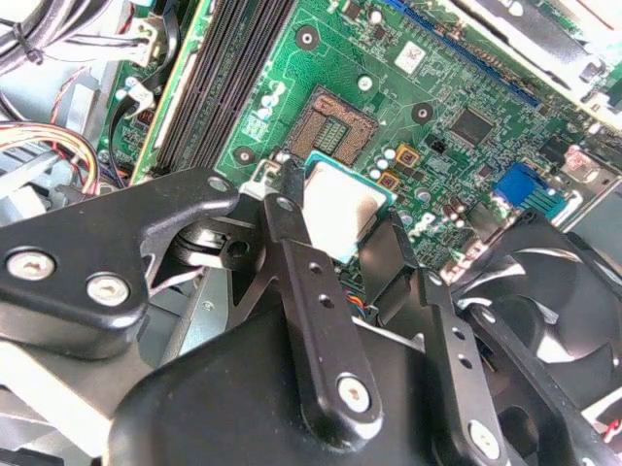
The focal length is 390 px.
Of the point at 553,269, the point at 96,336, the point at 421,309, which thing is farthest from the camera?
the point at 553,269

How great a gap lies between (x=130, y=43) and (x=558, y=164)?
22.6 centimetres

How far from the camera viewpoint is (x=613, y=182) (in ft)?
0.643

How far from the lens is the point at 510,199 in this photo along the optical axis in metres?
0.222

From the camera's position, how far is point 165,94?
0.178 m

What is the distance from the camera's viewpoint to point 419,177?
23.7cm

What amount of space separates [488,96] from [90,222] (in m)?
0.211

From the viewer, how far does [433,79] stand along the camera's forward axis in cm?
20.8

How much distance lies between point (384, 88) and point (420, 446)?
186 millimetres

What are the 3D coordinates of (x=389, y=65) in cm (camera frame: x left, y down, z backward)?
(-4.2, -8.9, -20.5)

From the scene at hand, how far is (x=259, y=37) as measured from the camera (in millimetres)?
194

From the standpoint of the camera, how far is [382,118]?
22.0cm

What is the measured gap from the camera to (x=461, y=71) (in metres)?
0.205

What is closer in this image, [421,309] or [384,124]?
[421,309]

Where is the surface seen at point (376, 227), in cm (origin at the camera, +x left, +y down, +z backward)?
(-2.6, -0.1, -15.3)

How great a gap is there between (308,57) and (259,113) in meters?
0.040

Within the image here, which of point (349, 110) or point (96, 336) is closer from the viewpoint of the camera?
point (96, 336)

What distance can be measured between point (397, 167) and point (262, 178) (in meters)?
0.082

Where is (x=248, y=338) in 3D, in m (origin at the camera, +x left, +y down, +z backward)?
(0.011, 0.020, -0.070)

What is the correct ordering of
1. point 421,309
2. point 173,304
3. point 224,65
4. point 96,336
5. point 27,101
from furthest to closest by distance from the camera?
1. point 173,304
2. point 27,101
3. point 224,65
4. point 421,309
5. point 96,336

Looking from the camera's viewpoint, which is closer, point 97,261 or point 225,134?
point 97,261

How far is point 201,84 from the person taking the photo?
0.678 ft

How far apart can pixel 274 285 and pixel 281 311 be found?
0.43 inches
